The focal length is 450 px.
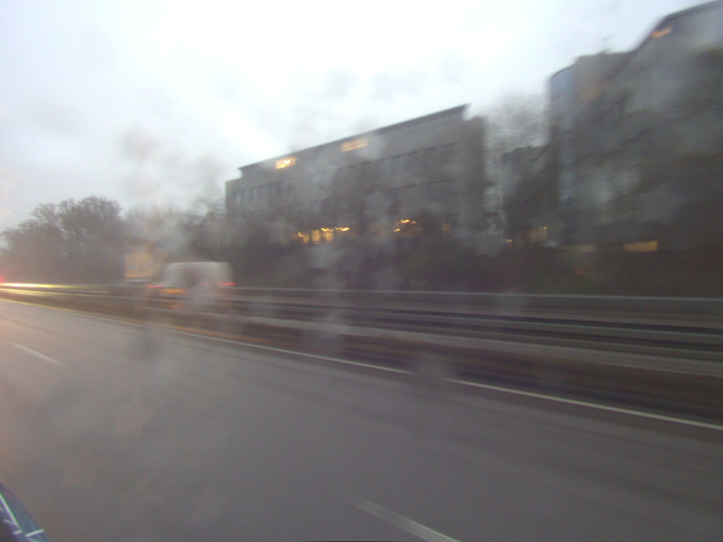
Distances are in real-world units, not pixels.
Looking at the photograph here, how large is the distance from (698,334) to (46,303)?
1233 inches

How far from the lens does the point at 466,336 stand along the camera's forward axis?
7.58m

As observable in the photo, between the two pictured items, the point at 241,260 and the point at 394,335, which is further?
the point at 241,260

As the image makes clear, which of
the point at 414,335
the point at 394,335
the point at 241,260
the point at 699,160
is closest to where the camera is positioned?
the point at 414,335

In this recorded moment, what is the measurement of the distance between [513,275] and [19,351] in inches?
1036

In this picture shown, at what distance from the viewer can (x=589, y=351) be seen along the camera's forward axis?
6399 mm

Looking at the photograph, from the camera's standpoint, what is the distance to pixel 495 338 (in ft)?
23.7

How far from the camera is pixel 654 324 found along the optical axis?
6.42m

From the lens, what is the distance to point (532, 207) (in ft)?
96.6

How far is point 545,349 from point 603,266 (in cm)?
2233

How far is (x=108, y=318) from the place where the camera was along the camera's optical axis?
17.7 metres

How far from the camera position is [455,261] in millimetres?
28908

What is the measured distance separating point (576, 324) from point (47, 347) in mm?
10695

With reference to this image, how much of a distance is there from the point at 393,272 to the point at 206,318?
19.3 meters

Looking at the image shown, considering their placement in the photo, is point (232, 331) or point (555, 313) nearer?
point (555, 313)

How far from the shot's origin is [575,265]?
24576 mm

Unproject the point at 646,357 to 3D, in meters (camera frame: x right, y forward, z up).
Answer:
(3.76, 6.01, -1.10)

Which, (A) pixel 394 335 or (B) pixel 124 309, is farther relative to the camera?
(B) pixel 124 309

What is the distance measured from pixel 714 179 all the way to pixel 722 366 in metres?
20.7

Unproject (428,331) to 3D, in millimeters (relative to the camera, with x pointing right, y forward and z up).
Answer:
(1201, 8089, -1052)

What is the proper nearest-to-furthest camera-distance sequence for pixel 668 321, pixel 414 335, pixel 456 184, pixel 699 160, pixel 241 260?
pixel 668 321, pixel 414 335, pixel 699 160, pixel 456 184, pixel 241 260

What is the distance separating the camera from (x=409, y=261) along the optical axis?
108ft

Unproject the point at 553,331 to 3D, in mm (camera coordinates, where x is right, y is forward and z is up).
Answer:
(2827, 6689, -867)
